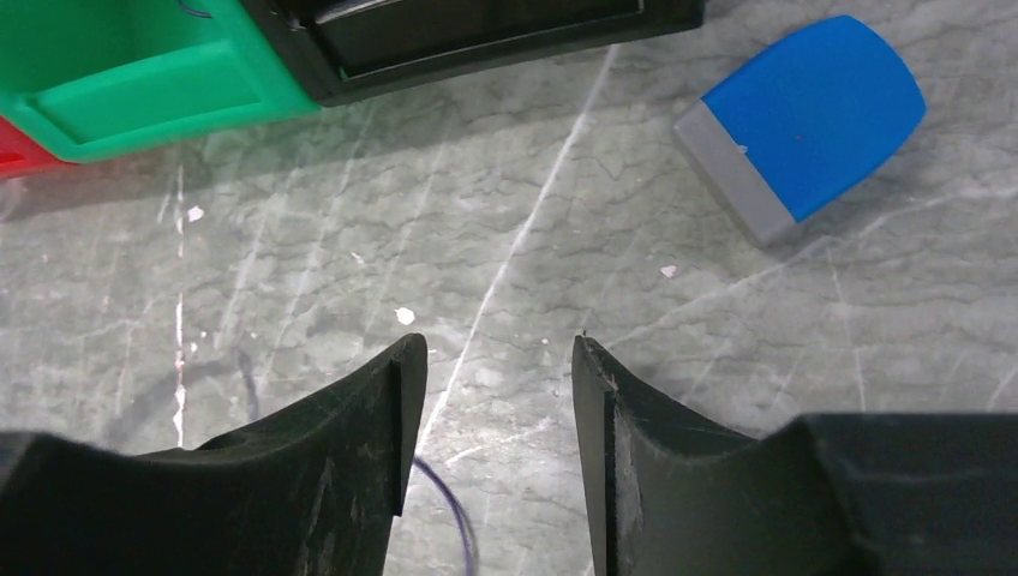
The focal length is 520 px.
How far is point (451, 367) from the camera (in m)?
0.19
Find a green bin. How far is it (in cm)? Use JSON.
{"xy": [132, 75], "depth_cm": 17.1}
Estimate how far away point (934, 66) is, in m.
0.14
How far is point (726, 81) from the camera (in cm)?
13.9
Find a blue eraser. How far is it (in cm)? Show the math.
Location: (803, 120)
Edges: (755, 57), (852, 185)
Size in the image = sqrt((852 - 755)**2 + (185 - 57)**2) = 161 px
Actual size ~ 4.1 cm
Depth = focal length * actual size / size in the image = 520 * 4.1 / 161 = 13.2 cm
